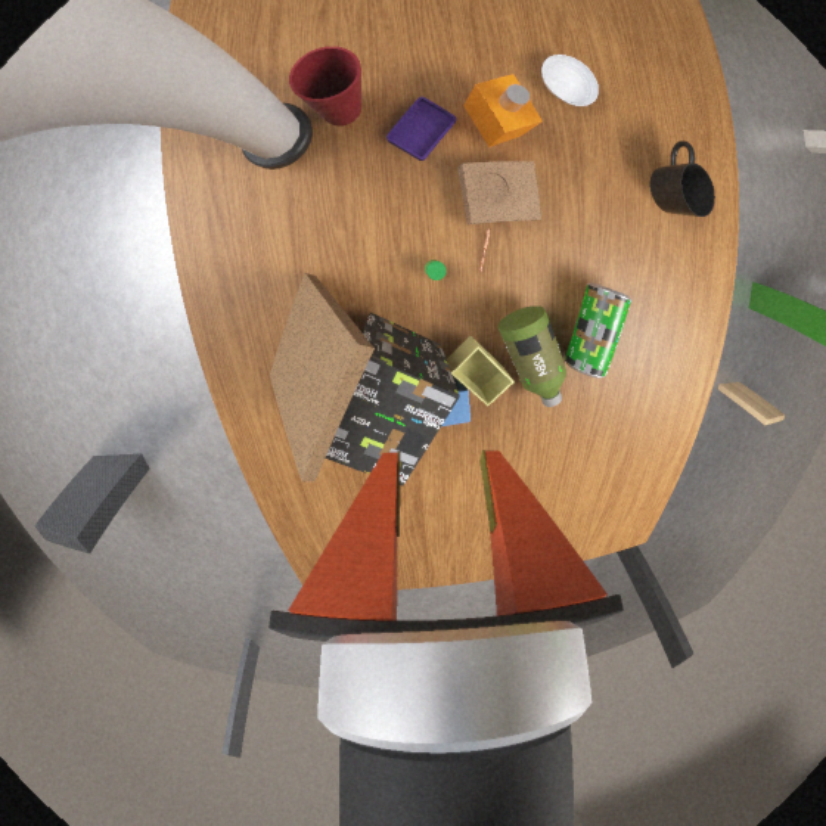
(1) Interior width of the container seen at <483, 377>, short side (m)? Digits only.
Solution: 0.04
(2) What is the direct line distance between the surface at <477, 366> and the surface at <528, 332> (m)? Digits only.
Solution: 0.10
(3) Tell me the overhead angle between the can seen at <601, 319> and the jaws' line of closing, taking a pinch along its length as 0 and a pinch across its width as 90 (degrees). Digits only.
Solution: 80
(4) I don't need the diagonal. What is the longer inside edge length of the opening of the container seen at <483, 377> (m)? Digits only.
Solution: 0.07
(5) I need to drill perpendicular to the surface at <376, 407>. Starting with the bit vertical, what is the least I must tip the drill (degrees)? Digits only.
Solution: 0
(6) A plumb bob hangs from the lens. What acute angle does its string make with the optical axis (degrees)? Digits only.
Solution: 30
